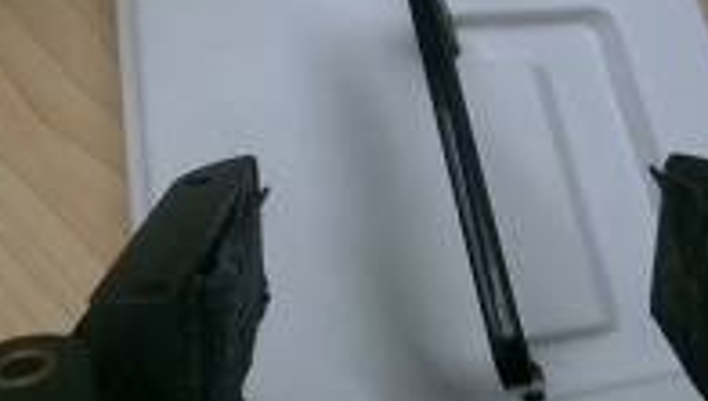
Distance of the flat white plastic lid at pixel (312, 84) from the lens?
Roughly 0.217 m from the viewpoint.
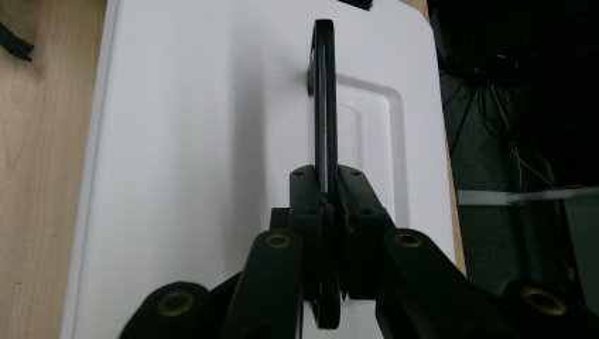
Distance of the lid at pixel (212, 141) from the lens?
Roughly 0.183 m from the viewpoint.
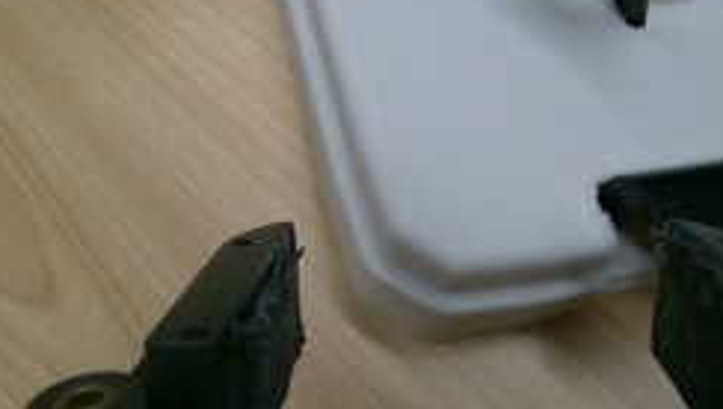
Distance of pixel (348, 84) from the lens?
Roughly 0.153 m from the viewpoint.
